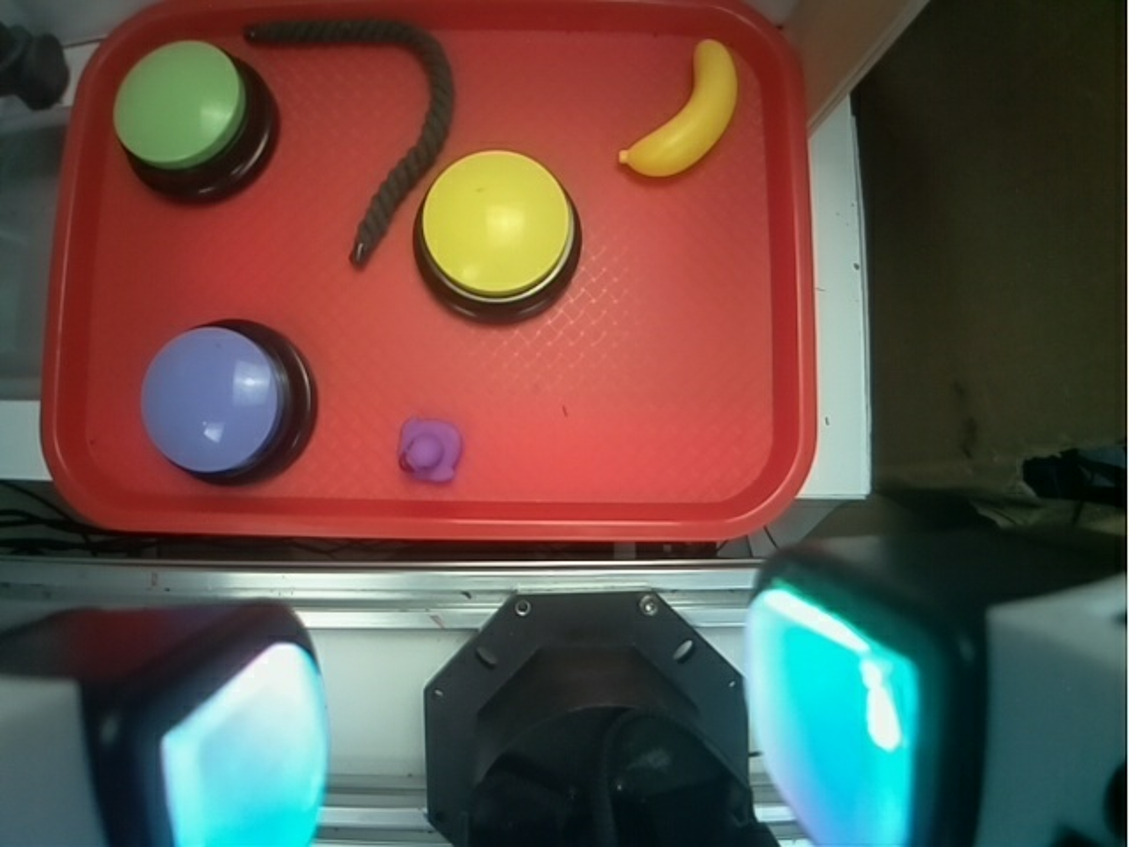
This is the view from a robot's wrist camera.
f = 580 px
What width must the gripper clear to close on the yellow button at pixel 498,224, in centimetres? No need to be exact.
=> 7 cm.
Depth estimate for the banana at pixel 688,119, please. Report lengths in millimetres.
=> 313 mm.
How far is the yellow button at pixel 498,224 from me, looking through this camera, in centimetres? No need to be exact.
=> 28 cm.
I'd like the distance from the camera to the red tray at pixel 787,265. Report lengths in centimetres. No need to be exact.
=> 32 cm.
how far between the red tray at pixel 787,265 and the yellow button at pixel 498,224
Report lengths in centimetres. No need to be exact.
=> 16 cm.
